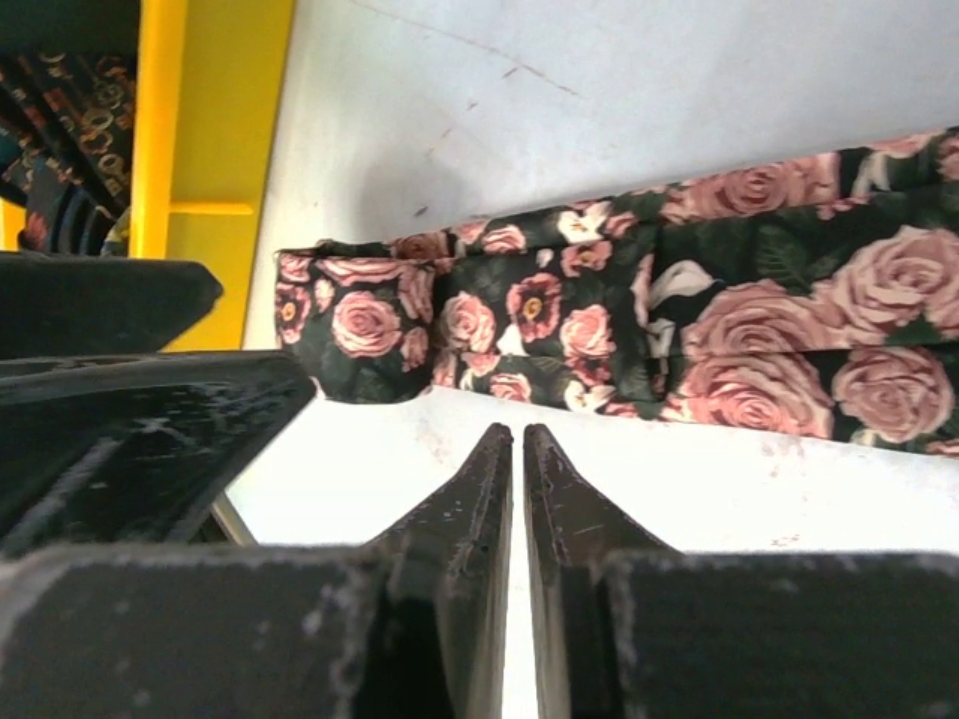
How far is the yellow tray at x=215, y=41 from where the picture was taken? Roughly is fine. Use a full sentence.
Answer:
The yellow tray has a depth from the camera of 10 inches.
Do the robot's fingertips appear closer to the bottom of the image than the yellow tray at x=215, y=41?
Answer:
Yes.
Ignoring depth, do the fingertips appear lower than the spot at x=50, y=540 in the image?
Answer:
No.
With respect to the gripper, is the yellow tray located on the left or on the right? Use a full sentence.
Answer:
From the hand's current position, the yellow tray is to the left.
